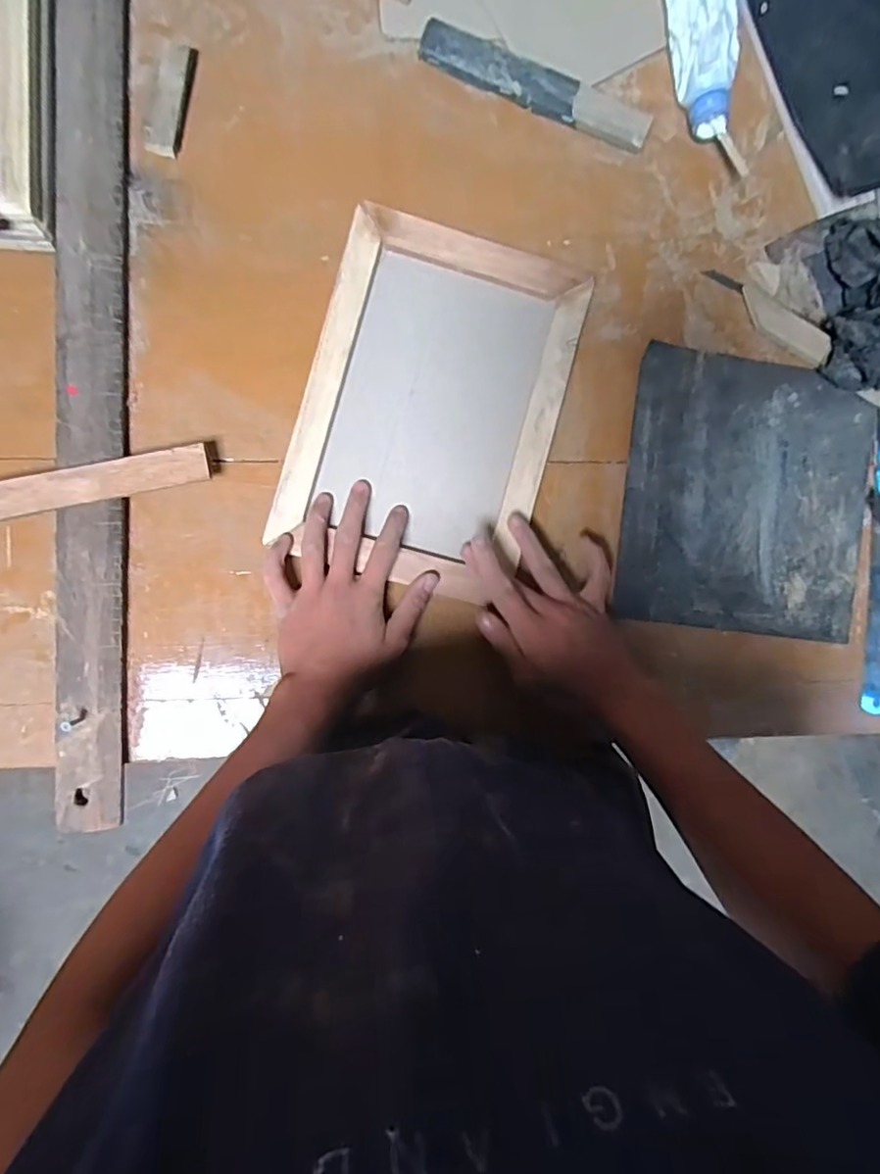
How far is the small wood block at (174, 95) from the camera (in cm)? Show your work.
Opposite edges: (181, 45), (158, 156)
Actual span ~ 9.2 cm
Span in pixels = sqrt((181 - 158)**2 + (156 - 45)**2) = 113 px
Focal length ~ 590 px
Depth = focal length * actual span / span in pixels = 590 * 9.2 / 113 = 48.0 cm
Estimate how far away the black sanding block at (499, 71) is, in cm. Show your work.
Opposite edges: (421, 35), (574, 102)
Actual span ~ 14.1 cm
Span in pixels = sqrt((574 - 421)**2 + (102 - 35)**2) = 167 px
Depth = focal length * actual span / span in pixels = 590 * 14.1 / 167 = 49.8 cm
